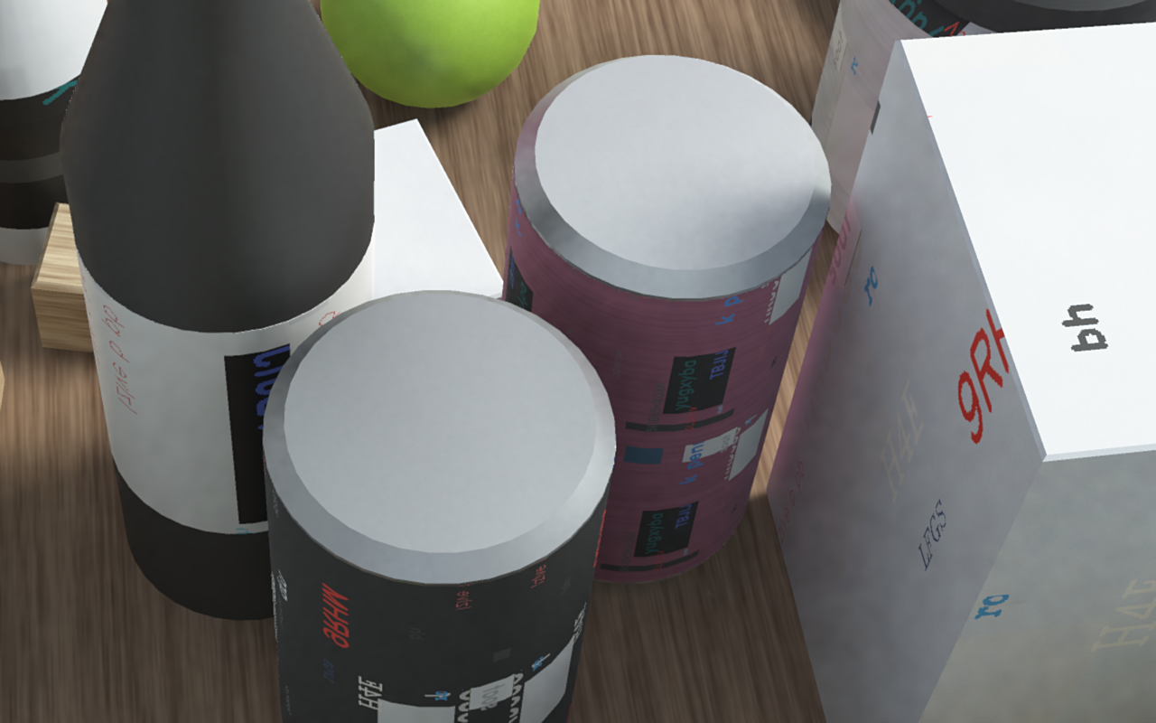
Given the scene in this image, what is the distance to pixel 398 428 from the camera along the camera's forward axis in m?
0.394

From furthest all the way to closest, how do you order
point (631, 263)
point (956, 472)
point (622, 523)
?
point (622, 523) → point (631, 263) → point (956, 472)

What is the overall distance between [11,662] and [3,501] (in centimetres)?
4.4

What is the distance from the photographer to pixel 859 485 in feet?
1.499

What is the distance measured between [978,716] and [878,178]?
111 mm

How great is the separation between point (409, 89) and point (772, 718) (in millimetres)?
197

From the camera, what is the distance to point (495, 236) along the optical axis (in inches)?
22.78

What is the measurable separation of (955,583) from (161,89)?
17.2 centimetres

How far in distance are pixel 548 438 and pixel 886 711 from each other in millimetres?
109

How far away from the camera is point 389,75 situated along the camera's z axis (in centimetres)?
57.3

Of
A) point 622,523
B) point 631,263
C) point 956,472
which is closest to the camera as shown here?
point 956,472

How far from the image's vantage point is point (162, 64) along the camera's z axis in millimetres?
371

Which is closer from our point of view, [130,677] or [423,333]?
[423,333]

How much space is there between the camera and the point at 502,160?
59.4cm

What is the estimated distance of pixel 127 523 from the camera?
499 mm

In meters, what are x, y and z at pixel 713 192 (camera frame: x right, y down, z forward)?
(0.027, -0.034, 0.433)

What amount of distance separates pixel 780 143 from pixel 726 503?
9.9cm

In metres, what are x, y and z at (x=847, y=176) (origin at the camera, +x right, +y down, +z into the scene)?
(0.071, -0.049, 0.565)

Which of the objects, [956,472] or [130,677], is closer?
[956,472]

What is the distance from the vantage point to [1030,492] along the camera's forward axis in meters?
0.361

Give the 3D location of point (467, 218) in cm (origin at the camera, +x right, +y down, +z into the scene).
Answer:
(-2.8, -3.6, 53.8)

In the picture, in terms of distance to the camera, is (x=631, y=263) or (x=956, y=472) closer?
(x=956, y=472)

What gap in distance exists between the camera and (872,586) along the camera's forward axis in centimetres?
45.4
